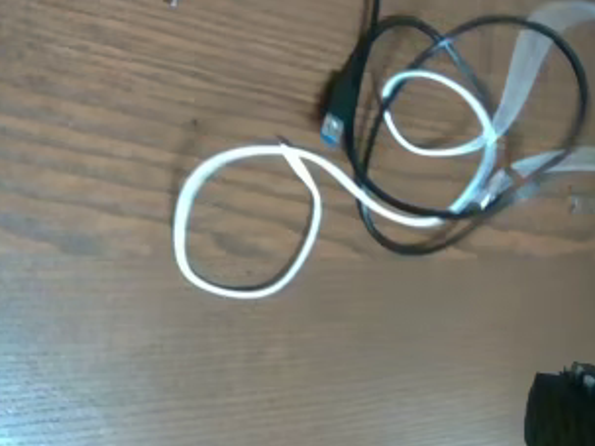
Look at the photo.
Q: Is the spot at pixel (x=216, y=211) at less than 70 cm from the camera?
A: Yes
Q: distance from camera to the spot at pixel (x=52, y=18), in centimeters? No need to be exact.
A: 28 cm
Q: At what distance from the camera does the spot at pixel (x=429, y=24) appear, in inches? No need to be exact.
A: 16 in
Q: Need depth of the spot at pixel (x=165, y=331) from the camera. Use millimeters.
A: 331 mm
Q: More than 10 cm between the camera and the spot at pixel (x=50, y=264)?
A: Yes
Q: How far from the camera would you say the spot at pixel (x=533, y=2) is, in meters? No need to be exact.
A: 0.46 m
